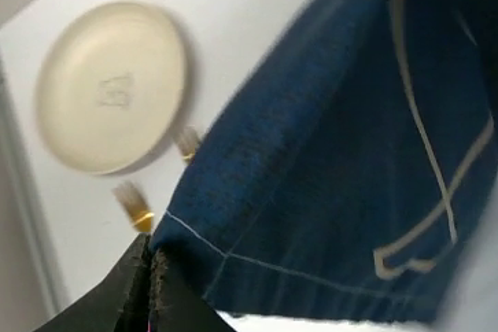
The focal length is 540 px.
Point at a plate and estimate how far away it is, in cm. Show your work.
Pixel: (113, 80)
Edges: (83, 170), (139, 3)
Size in the image = sqrt((139 - 83)^2 + (170 - 3)^2) = 176 px
True size ≈ 19.7 cm
Depth = focal length * true size / size in the image = 540 * 19.7 / 176 = 60.4 cm
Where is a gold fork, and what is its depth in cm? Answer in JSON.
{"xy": [135, 203], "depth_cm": 57.1}
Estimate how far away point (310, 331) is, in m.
0.464
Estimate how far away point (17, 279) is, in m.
0.633
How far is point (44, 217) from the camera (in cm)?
63.0
